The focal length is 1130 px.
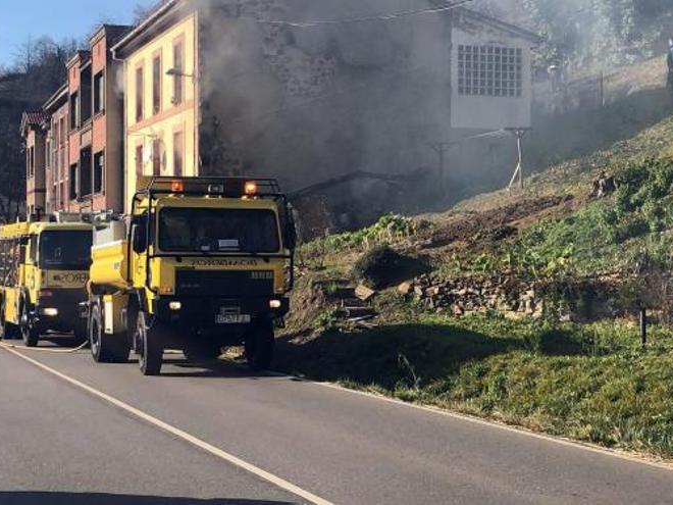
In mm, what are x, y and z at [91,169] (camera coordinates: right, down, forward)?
(-11269, -3796, 51539)

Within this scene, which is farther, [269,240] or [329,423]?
[269,240]

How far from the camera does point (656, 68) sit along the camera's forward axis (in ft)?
130

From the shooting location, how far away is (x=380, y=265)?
22103 millimetres

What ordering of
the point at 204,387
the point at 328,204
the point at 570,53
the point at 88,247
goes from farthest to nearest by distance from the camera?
the point at 570,53, the point at 328,204, the point at 88,247, the point at 204,387

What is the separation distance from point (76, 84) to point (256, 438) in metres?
44.7

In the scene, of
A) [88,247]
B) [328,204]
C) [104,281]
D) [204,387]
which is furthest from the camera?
[328,204]

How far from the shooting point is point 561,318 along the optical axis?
676 inches

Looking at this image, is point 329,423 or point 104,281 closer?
point 329,423

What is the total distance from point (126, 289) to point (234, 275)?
2.50 meters

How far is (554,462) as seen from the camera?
10.00m

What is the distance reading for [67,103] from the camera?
56645mm

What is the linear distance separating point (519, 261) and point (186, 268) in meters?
6.08

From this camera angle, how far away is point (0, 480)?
9011 mm

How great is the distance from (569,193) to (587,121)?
10674 mm

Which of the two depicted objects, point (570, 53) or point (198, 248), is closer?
point (198, 248)

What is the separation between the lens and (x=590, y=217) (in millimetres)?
20469

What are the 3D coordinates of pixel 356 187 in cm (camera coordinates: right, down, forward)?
(62, -203, 3502)

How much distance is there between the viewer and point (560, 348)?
48.8ft

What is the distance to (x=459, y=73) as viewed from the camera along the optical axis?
117ft

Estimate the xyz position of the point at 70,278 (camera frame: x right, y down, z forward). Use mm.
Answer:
(-5797, 556, 24469)

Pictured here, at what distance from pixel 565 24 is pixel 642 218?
33.4 meters

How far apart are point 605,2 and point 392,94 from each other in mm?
15396
